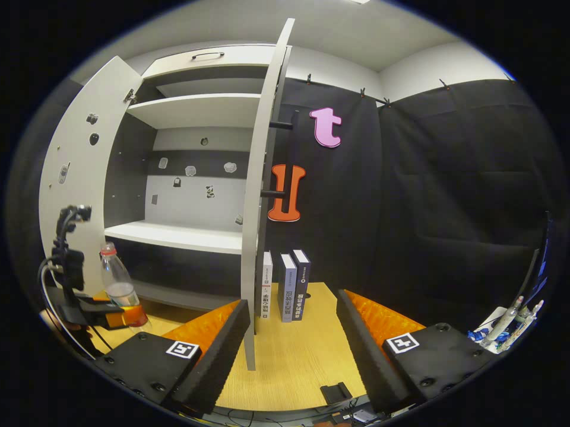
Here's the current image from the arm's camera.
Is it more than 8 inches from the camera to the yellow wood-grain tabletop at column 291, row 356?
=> Yep.
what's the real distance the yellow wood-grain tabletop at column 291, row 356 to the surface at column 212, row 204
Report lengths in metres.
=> 0.641 metres.
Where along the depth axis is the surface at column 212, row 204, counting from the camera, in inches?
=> 26.6 inches.
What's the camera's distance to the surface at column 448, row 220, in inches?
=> 24.8 inches.
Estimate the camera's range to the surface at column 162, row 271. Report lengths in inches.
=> 22.1 inches.
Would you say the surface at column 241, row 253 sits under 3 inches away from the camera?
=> Nope.
